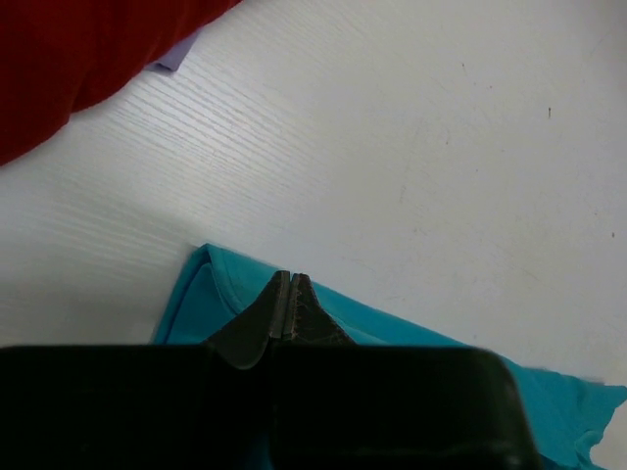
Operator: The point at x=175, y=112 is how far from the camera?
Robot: 197 millimeters
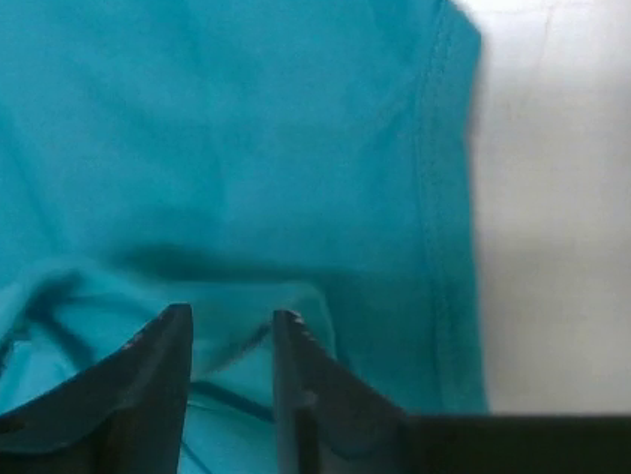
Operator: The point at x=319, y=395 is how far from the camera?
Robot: 89 millimeters
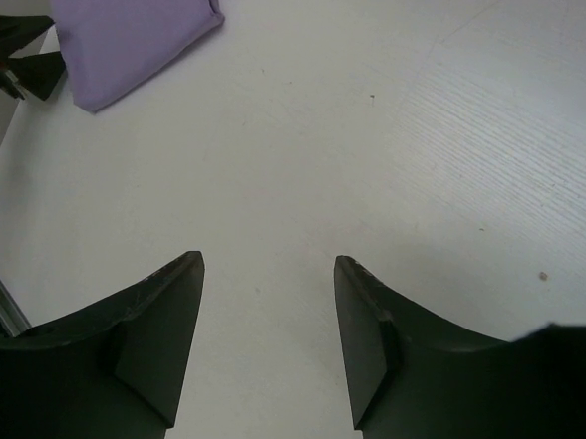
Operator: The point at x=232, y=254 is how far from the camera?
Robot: 427 millimeters
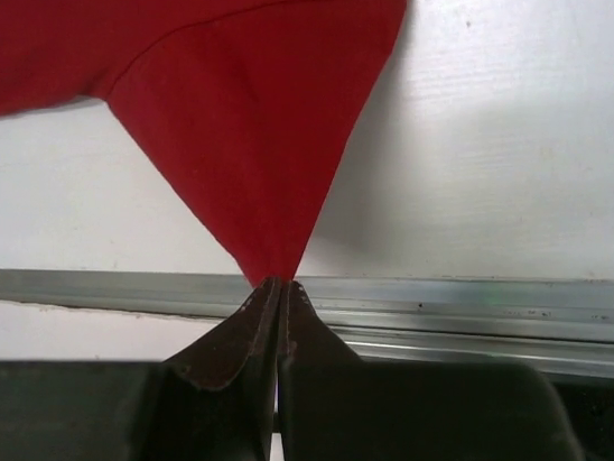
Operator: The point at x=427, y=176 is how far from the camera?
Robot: 242 millimeters
